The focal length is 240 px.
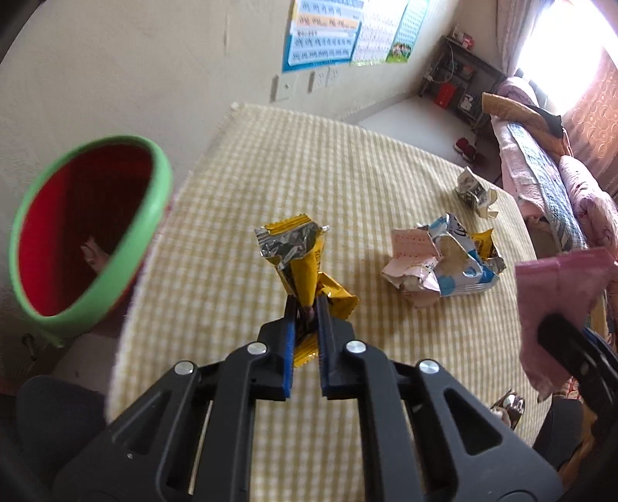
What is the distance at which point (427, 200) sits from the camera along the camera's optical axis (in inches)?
10.76

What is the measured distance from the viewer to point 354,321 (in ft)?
0.588

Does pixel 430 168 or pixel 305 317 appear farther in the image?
pixel 430 168

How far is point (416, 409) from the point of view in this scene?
0.054 m

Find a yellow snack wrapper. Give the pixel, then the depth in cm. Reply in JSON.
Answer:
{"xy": [299, 263], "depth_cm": 9.8}

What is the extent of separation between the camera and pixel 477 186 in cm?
27.8

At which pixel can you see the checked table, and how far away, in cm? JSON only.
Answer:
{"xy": [294, 162], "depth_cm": 25.9}

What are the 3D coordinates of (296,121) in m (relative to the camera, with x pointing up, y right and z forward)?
(0.173, -0.015, 0.308)

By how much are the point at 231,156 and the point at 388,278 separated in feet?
0.683

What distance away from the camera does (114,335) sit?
0.134 m

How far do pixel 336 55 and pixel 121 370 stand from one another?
0.971 meters

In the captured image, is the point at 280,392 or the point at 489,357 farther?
the point at 489,357

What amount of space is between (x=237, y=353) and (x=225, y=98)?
1.929 feet

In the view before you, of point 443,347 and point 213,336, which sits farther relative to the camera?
point 443,347

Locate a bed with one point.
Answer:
[541, 185]

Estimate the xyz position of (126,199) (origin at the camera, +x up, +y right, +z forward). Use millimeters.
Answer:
(65, -276, 280)

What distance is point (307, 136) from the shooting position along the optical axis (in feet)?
0.958

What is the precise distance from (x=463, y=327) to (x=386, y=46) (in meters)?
1.256

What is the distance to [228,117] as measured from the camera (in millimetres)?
291

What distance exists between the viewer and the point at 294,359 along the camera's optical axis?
0.356ft
